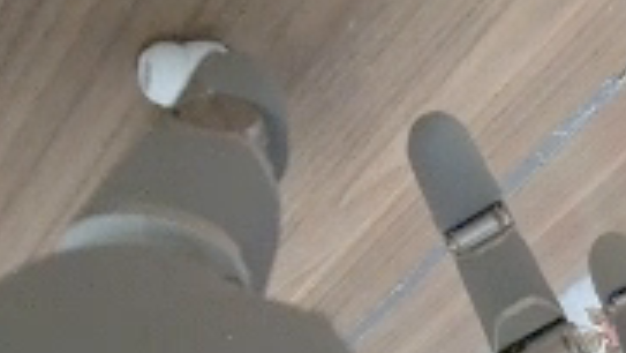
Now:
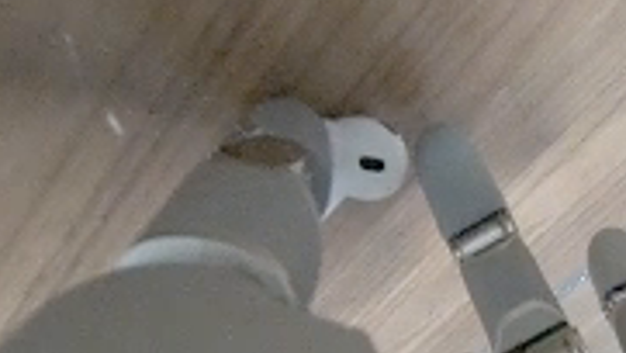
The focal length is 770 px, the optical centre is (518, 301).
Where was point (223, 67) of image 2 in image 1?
out of view
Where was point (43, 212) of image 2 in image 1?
out of view
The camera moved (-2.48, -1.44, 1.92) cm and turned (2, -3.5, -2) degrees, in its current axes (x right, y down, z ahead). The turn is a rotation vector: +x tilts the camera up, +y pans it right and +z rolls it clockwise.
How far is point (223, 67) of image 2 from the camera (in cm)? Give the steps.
Match in image 1: out of view, so can't triangulate
Depth ≈ 13.0 cm
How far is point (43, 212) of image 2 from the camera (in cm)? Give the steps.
Match in image 1: out of view, so can't triangulate
Depth ≈ 13.6 cm
